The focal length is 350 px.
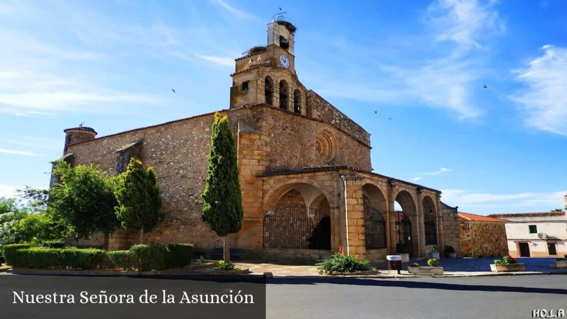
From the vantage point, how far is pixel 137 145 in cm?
2091

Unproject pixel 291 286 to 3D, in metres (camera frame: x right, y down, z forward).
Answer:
(0.21, 3.36, 9.16)

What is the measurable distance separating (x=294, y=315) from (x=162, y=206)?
1479 centimetres

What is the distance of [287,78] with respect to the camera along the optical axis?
67.9 ft

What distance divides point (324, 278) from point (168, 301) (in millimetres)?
5246

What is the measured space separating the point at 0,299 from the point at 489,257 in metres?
25.0

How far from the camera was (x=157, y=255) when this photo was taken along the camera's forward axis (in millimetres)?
12414

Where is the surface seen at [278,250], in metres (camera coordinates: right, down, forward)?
(-0.23, 4.06, 15.38)

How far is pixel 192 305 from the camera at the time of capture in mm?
6703

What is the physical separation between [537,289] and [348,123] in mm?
18410

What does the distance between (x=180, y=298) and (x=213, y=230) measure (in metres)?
5.72

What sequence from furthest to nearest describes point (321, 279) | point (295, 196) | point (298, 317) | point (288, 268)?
point (295, 196)
point (288, 268)
point (321, 279)
point (298, 317)

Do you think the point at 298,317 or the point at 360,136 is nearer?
the point at 298,317

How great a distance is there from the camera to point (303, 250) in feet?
49.1

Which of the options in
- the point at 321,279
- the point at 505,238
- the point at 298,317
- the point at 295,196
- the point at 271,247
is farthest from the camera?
the point at 505,238

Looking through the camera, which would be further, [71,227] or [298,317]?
[71,227]

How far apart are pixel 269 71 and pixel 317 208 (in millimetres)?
8300

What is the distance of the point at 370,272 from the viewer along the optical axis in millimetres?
11484

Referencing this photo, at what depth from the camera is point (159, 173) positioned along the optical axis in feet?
65.4

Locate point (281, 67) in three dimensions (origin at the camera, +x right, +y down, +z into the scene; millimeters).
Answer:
(-148, -5432, 20453)

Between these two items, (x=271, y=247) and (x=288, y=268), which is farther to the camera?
(x=271, y=247)

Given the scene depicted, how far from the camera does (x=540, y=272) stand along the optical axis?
1180 cm

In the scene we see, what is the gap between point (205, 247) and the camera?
56.5 ft
